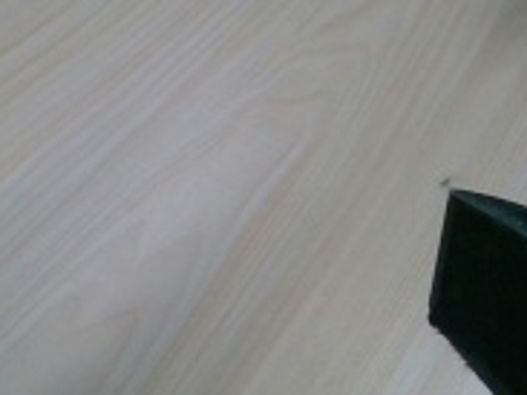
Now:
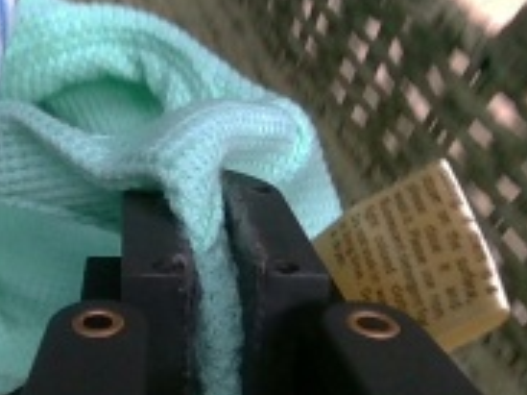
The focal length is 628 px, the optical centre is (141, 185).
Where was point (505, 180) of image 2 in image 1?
out of view
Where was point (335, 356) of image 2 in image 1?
on the gripper
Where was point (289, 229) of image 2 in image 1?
on the gripper
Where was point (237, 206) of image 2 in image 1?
on the gripper
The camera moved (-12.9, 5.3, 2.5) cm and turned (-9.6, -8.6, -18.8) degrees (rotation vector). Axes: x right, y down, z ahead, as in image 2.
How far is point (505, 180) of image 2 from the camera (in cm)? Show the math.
In image 1: out of view, so can't triangulate
Depth by eye ≈ 14.0 cm
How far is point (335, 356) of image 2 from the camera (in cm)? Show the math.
In image 1: it moves with the camera, so can't triangulate
Depth by eye ≈ 6.7 cm
